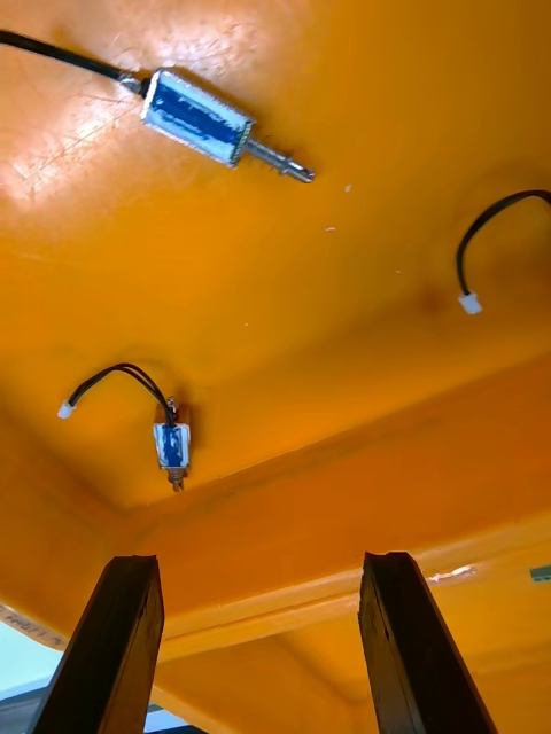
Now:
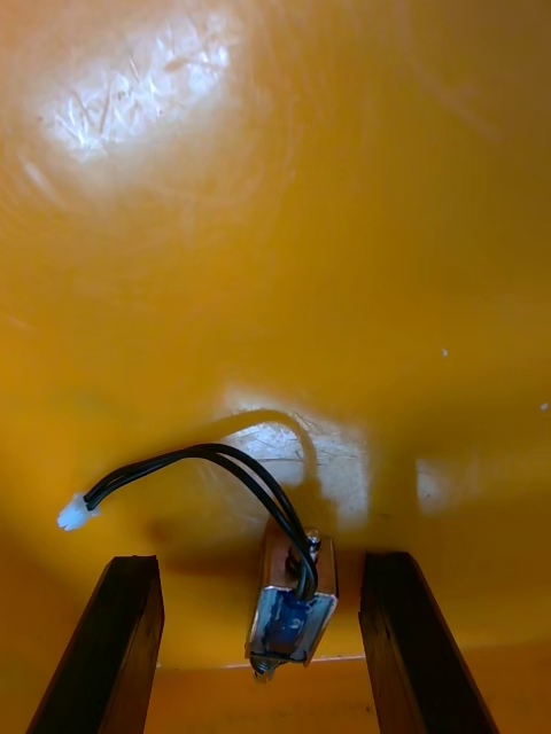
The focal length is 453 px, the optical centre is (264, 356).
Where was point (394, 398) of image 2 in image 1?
[189, 330]
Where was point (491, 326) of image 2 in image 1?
[213, 296]
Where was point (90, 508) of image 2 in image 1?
[72, 405]
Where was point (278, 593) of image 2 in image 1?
[162, 427]
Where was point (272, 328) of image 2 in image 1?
[131, 308]
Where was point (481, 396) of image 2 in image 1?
[222, 324]
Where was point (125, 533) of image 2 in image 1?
[92, 420]
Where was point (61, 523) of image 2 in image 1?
[59, 415]
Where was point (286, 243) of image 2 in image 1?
[127, 275]
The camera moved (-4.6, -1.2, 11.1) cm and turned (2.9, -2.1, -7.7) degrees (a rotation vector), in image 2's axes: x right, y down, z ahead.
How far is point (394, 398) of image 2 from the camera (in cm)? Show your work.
Same point in image 1: (189, 330)
Lens distortion: small
Corrected for the turn = (189, 330) rotated by (-2.9, 2.1, 7.7) degrees = (209, 344)
Parallax in x = 209 - 394 = -185 px
Pixels from centre = 209 - 264 = -55 px
Depth = (focal length * move right - pixels from centre * move ahead) / parallax = (453 * (-4.6) - (-55) * 11.1) / (-185) = (-2083.8 - (-610.5)) / (-185) = -1473.3 / (-185) = 8.0 cm
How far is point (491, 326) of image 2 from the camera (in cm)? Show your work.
Same point in image 1: (213, 296)
Lens distortion: small
Corrected for the turn = (213, 296) rotated by (-2.9, 2.1, 7.7) degrees = (237, 314)
Parallax in x = 237 - 491 = -254 px
Pixels from centre = 237 - 264 = -27 px
Depth = (focal length * move right - pixels from centre * move ahead) / parallax = (453 * (-4.6) - (-27) * 11.1) / (-254) = (-2083.8 - (-299.7)) / (-254) = -1784.1 / (-254) = 7.0 cm
